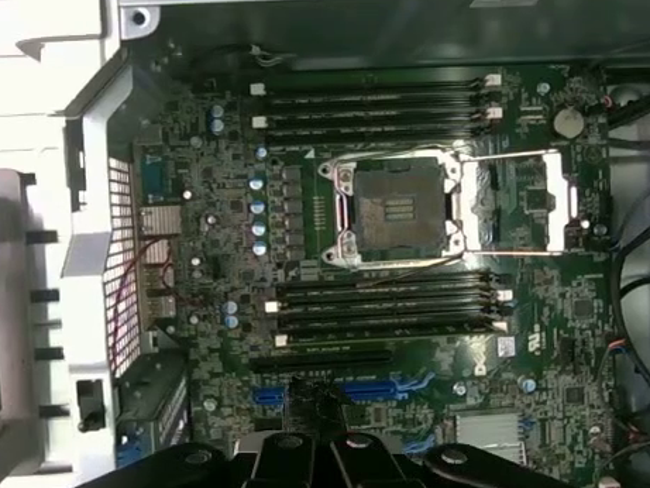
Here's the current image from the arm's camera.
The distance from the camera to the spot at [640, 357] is 0.399 meters.
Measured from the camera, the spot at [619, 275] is 0.375 meters away.
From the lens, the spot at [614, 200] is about 0.382 meters away.
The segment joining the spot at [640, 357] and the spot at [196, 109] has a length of 0.347 meters.
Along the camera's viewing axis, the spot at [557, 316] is 0.379 meters out.
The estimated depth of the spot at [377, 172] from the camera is 0.358 meters.
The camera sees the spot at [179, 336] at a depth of 0.352 meters.
